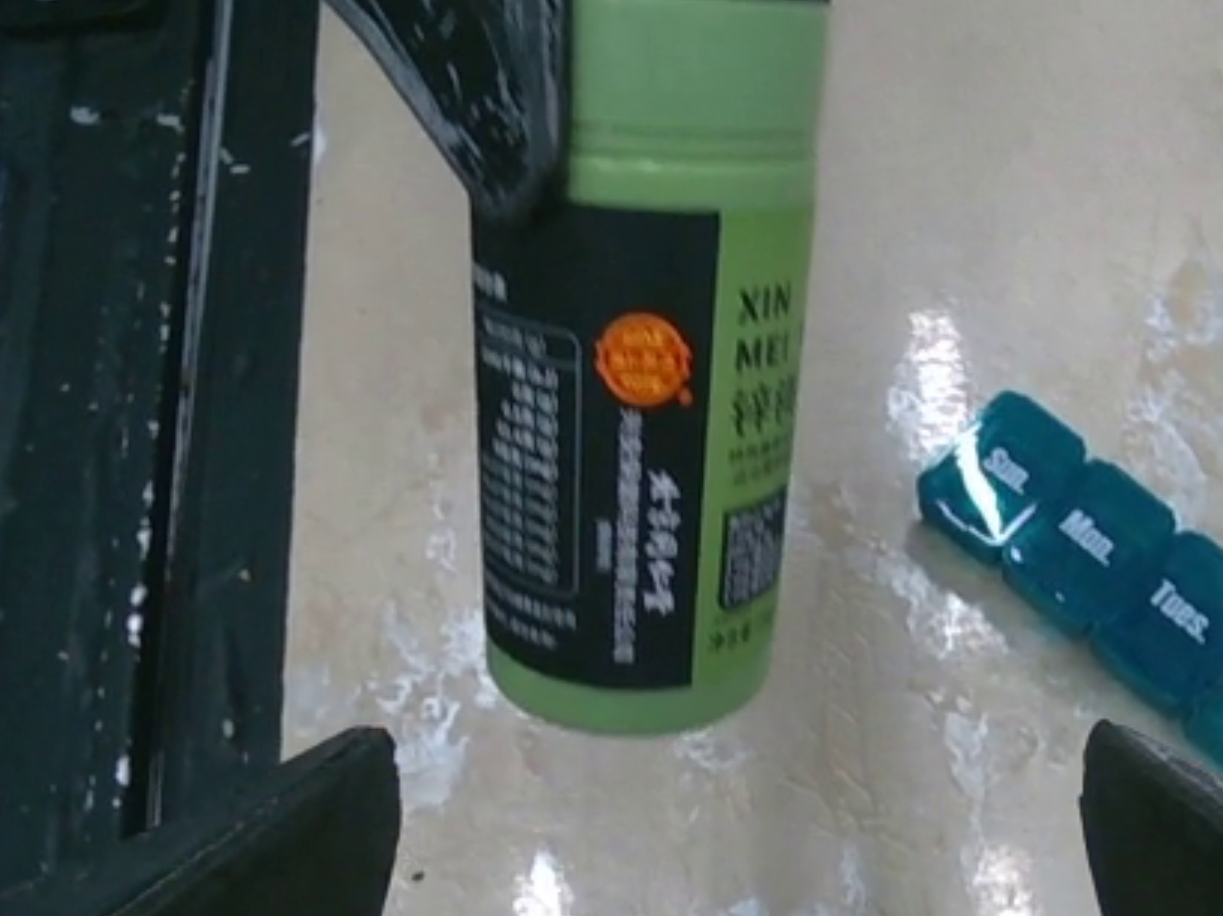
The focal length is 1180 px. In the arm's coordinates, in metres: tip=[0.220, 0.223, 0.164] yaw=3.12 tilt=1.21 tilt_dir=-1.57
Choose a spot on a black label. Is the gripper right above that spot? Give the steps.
Black label: pixel (651, 359)
Spot straight below the gripper: (781, 884)
Offset right in the picture ≈ -0.011 m
Offset up in the picture ≈ 0.051 m
Picture right, in the arm's axes = (cos(yaw), sin(yaw)) = (cos(3.12), sin(3.12)) = (-1.000, 0.022)
Picture up, in the arm's axes = (-sin(yaw), cos(yaw)) = (-0.022, -1.000)
Move = offset right * picture right + offset up * picture up = -0.011 * (-1.000, 0.022) + 0.051 * (-0.022, -1.000) = (0.010, -0.051) m
Goal = tip + move = (0.220, 0.223) + (0.010, -0.051) = (0.230, 0.172) m
Length of the move = sqrt(0.010^2 + (-0.051)^2) = 0.052 m
Lined up (within 0.02 m)? 0.052 >= 0.02, so no
